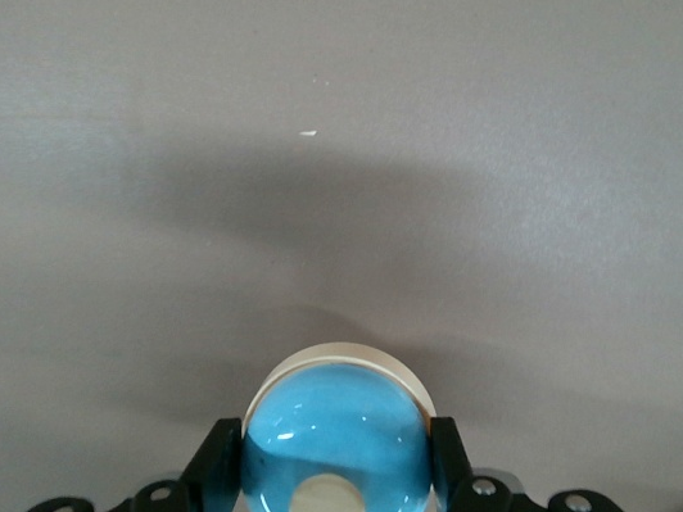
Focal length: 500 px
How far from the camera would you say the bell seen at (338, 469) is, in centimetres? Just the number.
12.9
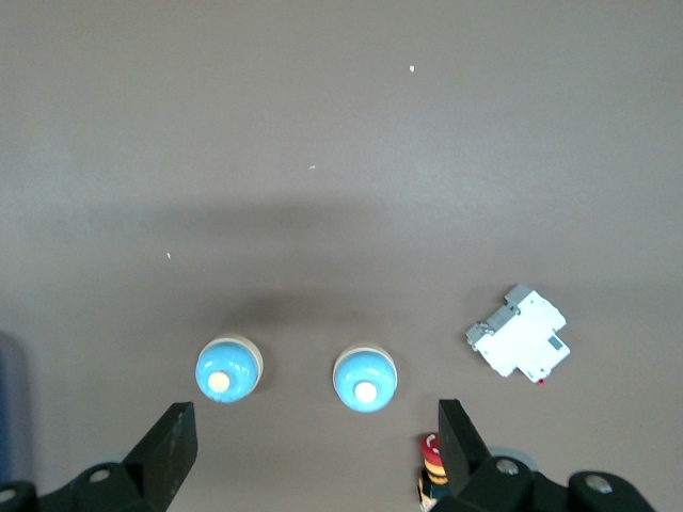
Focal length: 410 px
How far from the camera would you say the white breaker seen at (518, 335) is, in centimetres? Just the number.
37.2
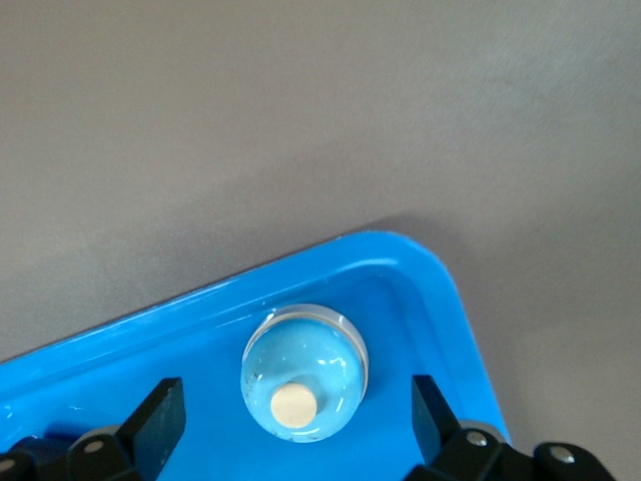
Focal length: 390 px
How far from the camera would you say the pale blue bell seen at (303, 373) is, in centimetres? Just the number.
17.0
